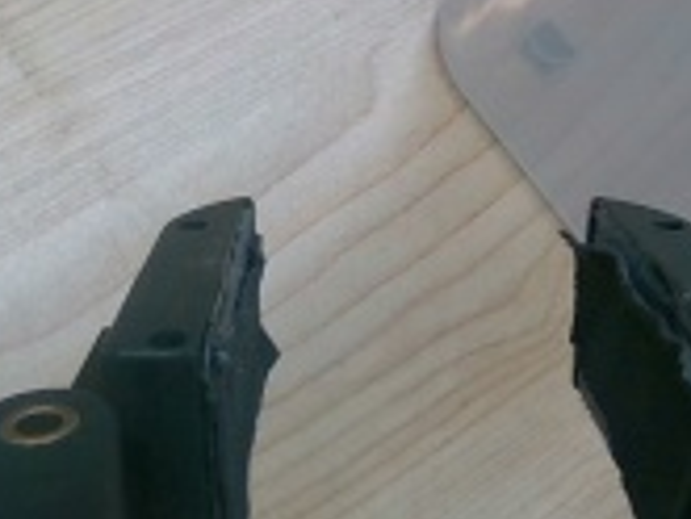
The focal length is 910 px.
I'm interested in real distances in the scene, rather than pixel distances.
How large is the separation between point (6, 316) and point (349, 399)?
72mm

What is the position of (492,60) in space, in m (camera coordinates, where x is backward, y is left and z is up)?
(-0.197, -0.032, 0.043)

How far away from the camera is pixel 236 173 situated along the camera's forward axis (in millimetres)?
201

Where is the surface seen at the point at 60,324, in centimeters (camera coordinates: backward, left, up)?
(-18.5, 5.8, -1.3)

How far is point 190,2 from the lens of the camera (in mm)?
213

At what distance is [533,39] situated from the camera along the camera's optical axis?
18.1 cm

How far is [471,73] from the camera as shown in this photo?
8.13 inches

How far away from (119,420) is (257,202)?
122 millimetres

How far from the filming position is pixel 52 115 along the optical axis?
199 millimetres

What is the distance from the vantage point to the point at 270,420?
18.4 cm

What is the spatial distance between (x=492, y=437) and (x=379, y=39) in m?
0.096

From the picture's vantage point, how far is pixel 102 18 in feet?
0.684

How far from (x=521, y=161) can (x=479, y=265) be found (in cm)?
2.6

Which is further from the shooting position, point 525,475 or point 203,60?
point 203,60

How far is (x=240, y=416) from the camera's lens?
3.65 inches

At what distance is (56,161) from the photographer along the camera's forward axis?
196 millimetres

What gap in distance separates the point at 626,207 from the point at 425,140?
0.349ft

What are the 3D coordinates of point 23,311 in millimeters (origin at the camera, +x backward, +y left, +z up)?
(-185, 65, -11)

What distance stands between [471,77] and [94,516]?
0.162 metres

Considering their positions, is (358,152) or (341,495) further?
(358,152)

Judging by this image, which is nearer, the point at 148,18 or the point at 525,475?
the point at 525,475
